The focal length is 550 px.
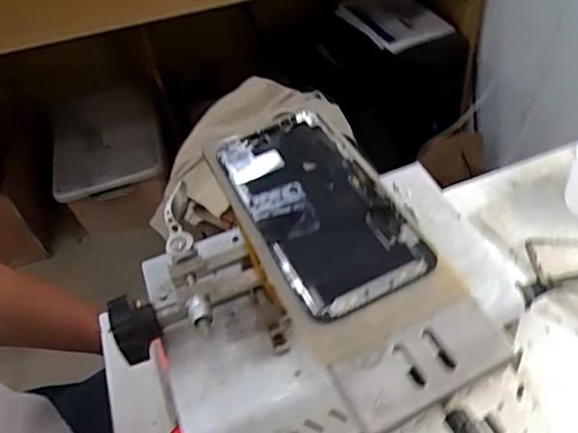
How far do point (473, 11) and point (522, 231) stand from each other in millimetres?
929

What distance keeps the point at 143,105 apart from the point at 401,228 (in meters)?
1.266

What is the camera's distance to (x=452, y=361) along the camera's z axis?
0.752 ft

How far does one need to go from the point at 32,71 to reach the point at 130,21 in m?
0.521

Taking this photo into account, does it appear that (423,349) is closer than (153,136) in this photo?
Yes

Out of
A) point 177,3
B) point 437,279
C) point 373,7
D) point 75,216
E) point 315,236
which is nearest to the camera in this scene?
point 437,279

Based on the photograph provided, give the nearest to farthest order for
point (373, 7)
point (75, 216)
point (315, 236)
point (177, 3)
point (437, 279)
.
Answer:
1. point (437, 279)
2. point (315, 236)
3. point (177, 3)
4. point (373, 7)
5. point (75, 216)

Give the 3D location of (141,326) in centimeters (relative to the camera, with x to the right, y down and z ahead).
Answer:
(-8.2, 6.1, 31.3)

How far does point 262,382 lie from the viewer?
0.309 metres

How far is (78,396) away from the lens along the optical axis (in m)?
0.684

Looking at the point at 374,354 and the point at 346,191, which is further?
the point at 346,191

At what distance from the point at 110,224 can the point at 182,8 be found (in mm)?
726

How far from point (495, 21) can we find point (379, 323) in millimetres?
1137

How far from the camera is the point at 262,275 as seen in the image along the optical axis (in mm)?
291

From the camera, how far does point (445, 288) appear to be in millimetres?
251

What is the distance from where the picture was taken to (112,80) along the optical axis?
1409 millimetres

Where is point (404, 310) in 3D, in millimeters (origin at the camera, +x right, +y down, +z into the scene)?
(53, 43, 248)

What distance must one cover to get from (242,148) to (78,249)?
136.1cm

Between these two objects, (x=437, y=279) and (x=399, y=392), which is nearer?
(x=399, y=392)

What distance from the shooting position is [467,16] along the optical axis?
1.224m

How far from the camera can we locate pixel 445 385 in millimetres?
224

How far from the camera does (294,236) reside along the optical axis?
284mm

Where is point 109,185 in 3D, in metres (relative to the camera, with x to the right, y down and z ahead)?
(-0.437, -0.076, 1.377)
